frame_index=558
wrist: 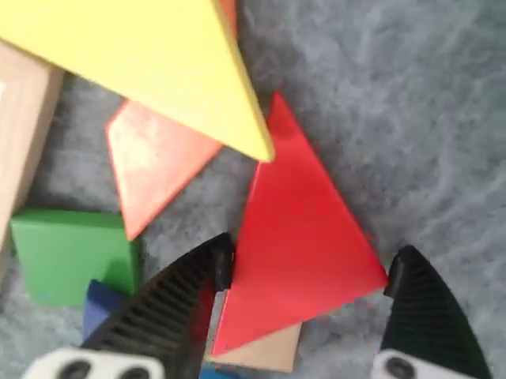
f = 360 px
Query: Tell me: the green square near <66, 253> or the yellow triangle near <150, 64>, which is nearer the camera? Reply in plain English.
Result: Comparing how far the green square near <66, 253> and the yellow triangle near <150, 64> are from the camera, the nearer is the yellow triangle.
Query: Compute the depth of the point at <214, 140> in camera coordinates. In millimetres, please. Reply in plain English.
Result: The point at <214, 140> lies at roughly 91 millimeters from the camera.
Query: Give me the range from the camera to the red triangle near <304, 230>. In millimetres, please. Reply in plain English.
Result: The red triangle near <304, 230> appears at a camera distance of 107 millimeters.
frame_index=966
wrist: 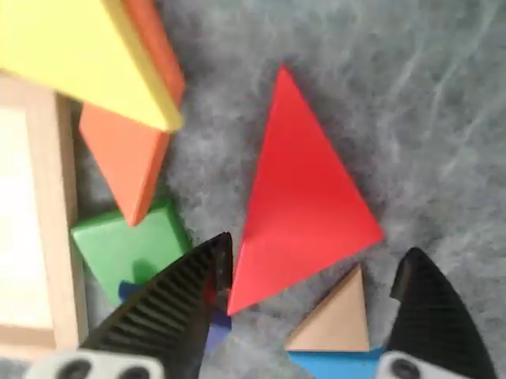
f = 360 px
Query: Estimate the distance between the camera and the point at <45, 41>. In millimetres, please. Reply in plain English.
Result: The point at <45, 41> sits 93 millimeters from the camera.
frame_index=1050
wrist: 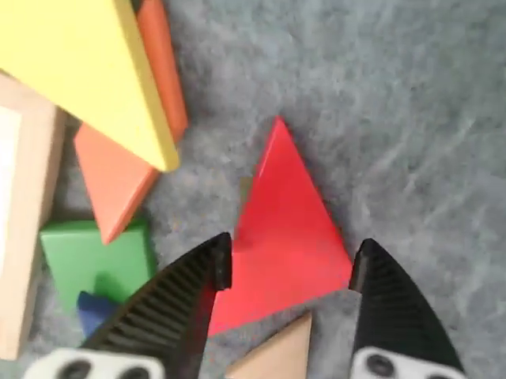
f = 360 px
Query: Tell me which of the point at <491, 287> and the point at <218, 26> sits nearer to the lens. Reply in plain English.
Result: Between the point at <218, 26> and the point at <491, 287>, the nearer to the camera turns out to be the point at <218, 26>.
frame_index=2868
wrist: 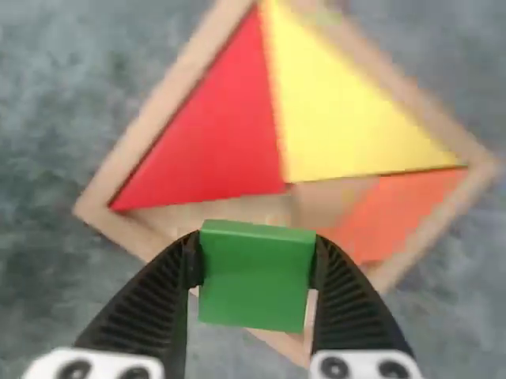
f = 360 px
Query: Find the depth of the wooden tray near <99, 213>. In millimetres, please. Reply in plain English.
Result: The wooden tray near <99, 213> lies at roughly 153 millimeters from the camera.
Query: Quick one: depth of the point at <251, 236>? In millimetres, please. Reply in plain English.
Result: The point at <251, 236> is at a depth of 117 millimeters.
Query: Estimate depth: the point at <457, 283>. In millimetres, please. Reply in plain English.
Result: The photo places the point at <457, 283> at a depth of 167 millimeters.
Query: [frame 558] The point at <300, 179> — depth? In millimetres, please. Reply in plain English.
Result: The camera sees the point at <300, 179> at a depth of 99 millimeters.
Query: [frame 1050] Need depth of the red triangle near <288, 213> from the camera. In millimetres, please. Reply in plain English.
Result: The red triangle near <288, 213> sits 121 millimeters from the camera.
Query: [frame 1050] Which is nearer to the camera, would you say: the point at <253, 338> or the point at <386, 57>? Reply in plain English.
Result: Of the point at <386, 57> and the point at <253, 338>, the one nearer the lens is the point at <386, 57>.
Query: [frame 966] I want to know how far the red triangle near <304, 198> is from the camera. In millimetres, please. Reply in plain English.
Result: Seen from the camera, the red triangle near <304, 198> lies at a depth of 116 millimeters.
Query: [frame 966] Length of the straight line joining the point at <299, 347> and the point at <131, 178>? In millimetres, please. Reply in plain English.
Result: The vector from the point at <299, 347> to the point at <131, 178> has a length of 96 millimeters.
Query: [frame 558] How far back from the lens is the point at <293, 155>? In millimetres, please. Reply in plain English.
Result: The photo places the point at <293, 155> at a depth of 97 millimeters.
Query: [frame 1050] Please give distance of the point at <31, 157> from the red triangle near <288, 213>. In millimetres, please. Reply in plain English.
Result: The point at <31, 157> and the red triangle near <288, 213> are 84 millimeters apart.
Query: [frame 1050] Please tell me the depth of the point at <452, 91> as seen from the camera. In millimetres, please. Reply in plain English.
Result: The camera is separated from the point at <452, 91> by 109 millimeters.
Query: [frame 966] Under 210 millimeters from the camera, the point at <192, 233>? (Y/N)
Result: Y
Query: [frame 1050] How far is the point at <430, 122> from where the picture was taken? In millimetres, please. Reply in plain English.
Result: The distance between the lens and the point at <430, 122> is 113 millimeters.
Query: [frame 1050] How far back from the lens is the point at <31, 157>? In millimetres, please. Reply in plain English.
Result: The point at <31, 157> is at a depth of 112 millimeters.
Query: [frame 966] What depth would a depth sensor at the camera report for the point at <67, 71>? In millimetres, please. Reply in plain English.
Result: The distance from the camera to the point at <67, 71> comes out to 95 millimeters.
